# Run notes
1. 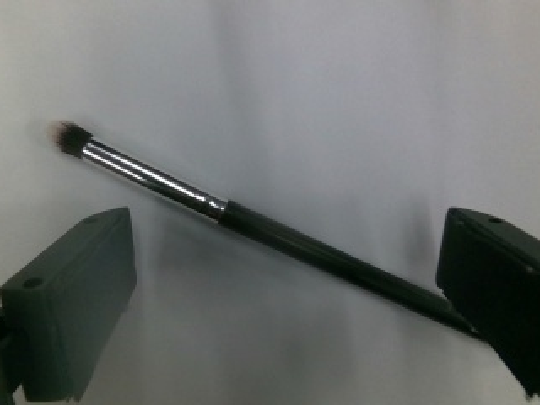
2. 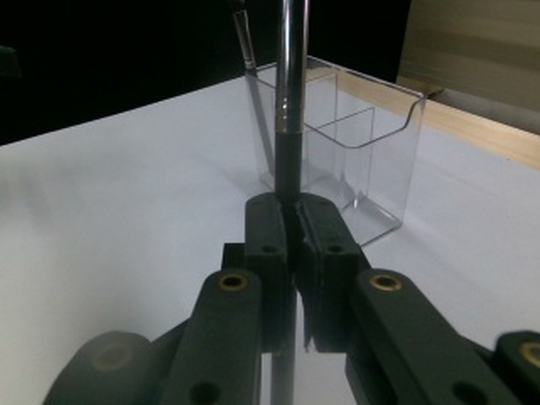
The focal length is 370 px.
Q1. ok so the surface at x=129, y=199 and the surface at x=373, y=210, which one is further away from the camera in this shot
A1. the surface at x=129, y=199

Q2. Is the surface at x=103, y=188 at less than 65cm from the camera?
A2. yes

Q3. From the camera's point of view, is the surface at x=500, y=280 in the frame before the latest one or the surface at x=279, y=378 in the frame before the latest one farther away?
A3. the surface at x=279, y=378 in the frame before the latest one

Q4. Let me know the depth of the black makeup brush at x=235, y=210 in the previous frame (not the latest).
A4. approx. 10.2cm

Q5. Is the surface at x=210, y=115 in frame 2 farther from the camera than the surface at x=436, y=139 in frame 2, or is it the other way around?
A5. the surface at x=210, y=115 in frame 2

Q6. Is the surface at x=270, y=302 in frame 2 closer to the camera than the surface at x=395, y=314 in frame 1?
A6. yes

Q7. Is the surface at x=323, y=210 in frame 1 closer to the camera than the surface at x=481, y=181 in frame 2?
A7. yes

